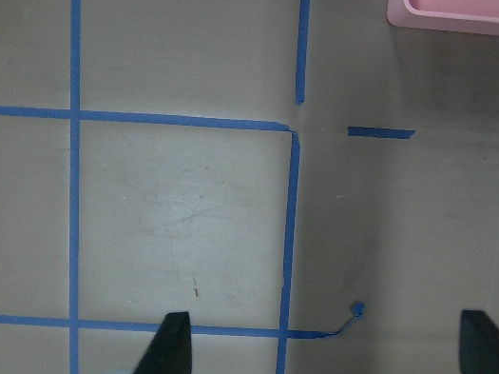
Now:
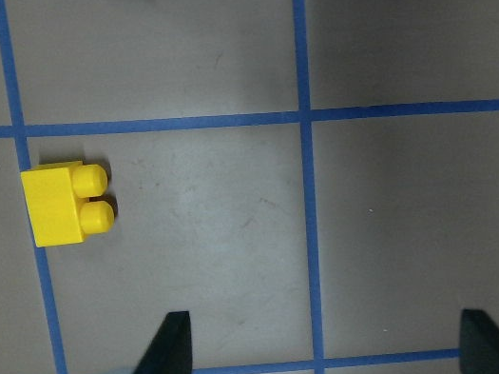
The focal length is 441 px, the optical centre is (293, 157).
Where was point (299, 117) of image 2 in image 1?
[70, 115]
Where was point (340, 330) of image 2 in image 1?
[94, 297]
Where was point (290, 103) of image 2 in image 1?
[62, 102]
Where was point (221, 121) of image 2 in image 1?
[7, 109]
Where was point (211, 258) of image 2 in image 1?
out of view
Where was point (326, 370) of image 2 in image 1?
[79, 330]
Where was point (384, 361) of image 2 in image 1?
[131, 329]
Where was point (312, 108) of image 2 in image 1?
[81, 108]
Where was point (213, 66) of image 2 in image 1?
[4, 65]
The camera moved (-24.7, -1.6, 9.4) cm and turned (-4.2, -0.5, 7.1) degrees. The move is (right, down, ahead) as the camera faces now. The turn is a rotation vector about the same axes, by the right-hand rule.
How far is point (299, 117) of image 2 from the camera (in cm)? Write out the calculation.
In image 1: (70, 115)
Lens distortion: small
Corrected for the turn = (70, 115) rotated by (4.2, 0.5, -7.1) degrees = (68, 110)
Parallax in x = 68 - 299 = -231 px
Pixels from centre = 68 - 293 = -225 px
Depth = (focal length * move right - pixels from centre * move ahead) / parallax = (441 * (-24.7) - (-225) * 9.4) / (-231) = (-10892.7 - (-2115)) / (-231) = -8777.7 / (-231) = 38.0 cm
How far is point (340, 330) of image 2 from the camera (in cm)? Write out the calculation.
In image 1: (94, 297)
Lens distortion: small
Corrected for the turn = (94, 297) rotated by (4.2, 0.5, -7.1) degrees = (119, 284)
Parallax in x = 119 - 340 = -221 px
Pixels from centre = 119 - 293 = -174 px
Depth = (focal length * move right - pixels from centre * move ahead) / parallax = (441 * (-24.7) - (-174) * 9.4) / (-221) = (-10892.7 - (-1635.6)) / (-221) = -9257.1 / (-221) = 41.9 cm
